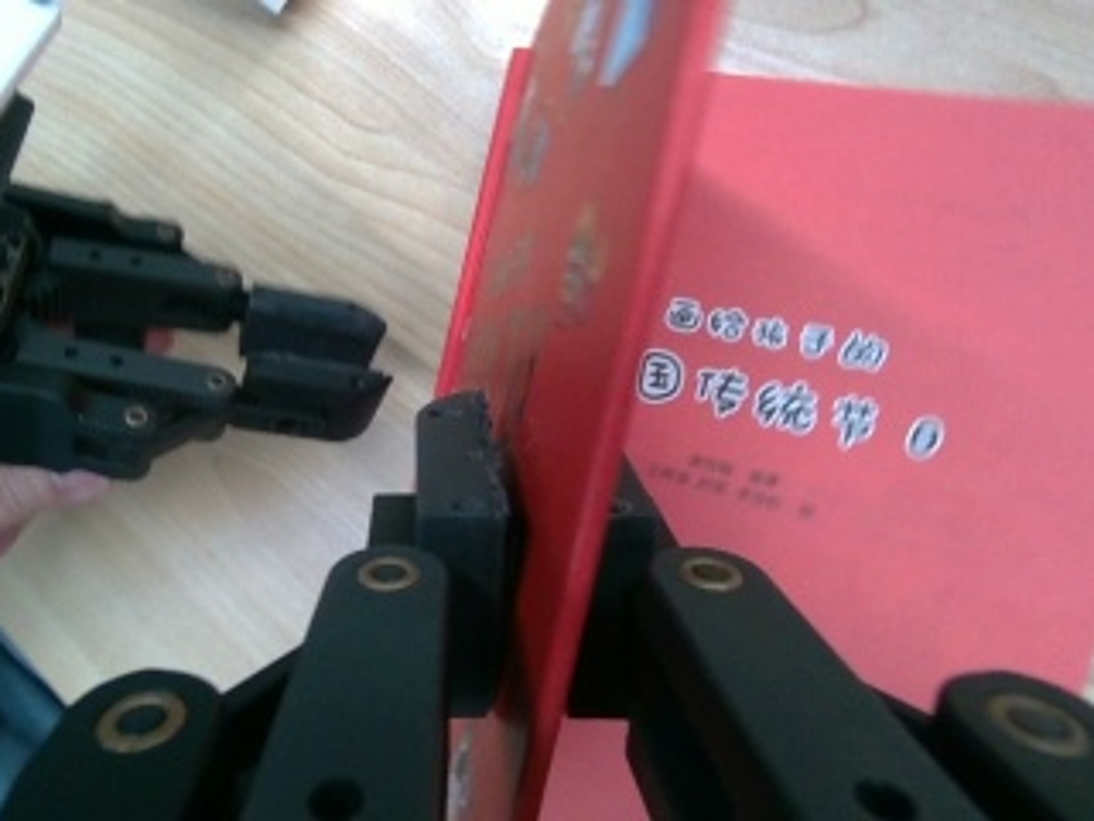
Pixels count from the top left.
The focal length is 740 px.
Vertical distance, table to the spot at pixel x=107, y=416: 3.6 inches
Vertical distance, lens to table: 8.8 inches
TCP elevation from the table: 4.6 inches
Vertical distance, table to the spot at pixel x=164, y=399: 3.2 inches
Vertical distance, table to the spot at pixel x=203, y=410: 2.9 inches
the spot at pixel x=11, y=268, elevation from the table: 3.8 inches
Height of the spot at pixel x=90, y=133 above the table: 0.0 inches
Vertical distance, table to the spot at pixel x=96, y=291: 2.9 inches
